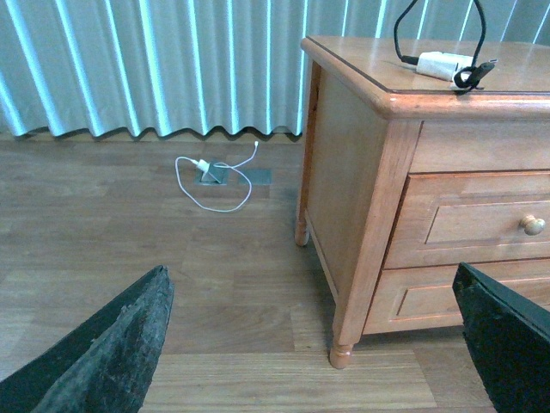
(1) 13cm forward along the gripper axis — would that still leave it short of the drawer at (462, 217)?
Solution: yep
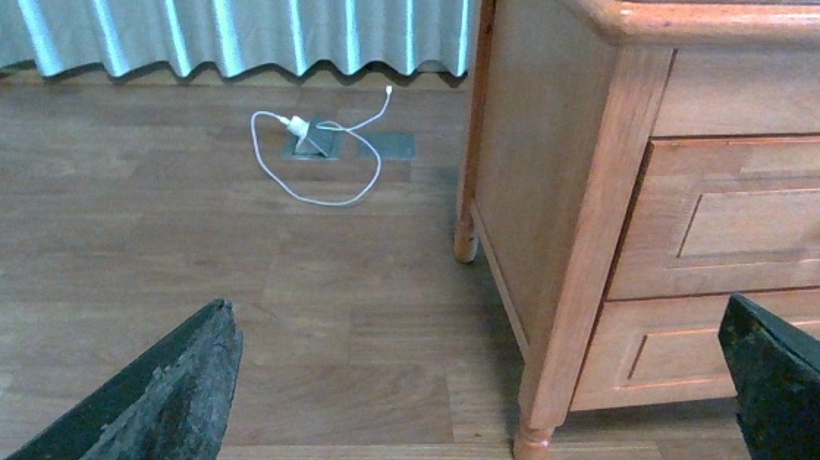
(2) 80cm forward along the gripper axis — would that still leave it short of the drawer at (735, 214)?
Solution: nope
